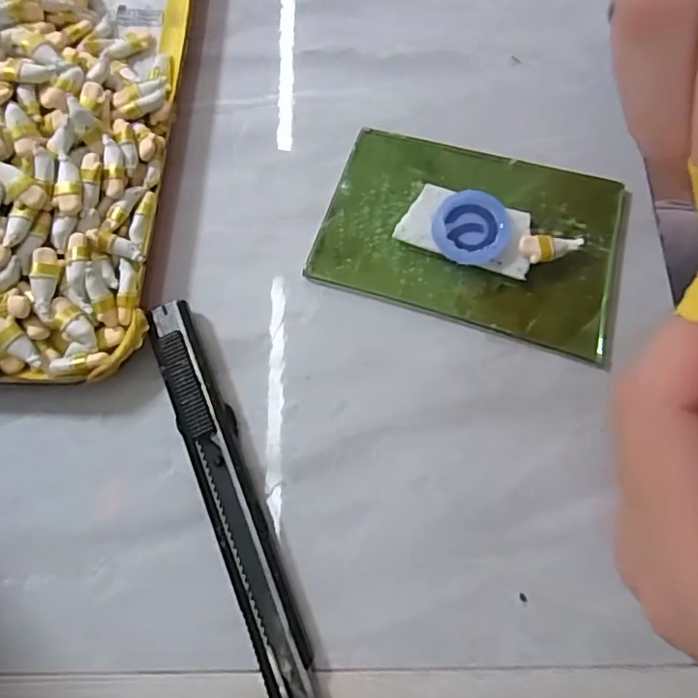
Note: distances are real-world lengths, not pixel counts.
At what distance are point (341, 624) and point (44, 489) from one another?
0.342 feet

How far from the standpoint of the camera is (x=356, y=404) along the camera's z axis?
0.651 feet

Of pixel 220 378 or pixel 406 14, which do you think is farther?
pixel 406 14

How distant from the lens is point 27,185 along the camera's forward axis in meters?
0.185

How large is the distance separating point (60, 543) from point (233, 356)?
0.257 feet

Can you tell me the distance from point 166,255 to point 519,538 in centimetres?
15.5

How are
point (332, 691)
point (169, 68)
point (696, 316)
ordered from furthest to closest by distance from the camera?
point (169, 68)
point (332, 691)
point (696, 316)

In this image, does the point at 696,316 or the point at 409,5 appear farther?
the point at 409,5

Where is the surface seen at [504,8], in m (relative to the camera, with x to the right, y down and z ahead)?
(0.067, -0.146, 0.226)

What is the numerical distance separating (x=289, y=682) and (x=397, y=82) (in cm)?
21.0

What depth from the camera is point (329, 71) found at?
22.2 centimetres

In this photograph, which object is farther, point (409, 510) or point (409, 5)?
point (409, 5)

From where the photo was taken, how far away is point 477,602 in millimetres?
187

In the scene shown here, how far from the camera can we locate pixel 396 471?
0.638 ft

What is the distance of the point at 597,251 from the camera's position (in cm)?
20.1

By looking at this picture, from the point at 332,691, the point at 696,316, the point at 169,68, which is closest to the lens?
the point at 696,316

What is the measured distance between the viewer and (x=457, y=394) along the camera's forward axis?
19.9 centimetres

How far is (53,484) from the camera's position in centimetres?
19.5

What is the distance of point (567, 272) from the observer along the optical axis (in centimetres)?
20.0

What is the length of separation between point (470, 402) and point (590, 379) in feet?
0.138

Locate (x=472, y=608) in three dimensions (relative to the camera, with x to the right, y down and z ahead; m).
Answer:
(0.037, 0.077, 0.187)

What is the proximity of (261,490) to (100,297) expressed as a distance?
0.083m

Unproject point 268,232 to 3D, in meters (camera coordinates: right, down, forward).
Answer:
(-0.030, -0.044, 0.210)
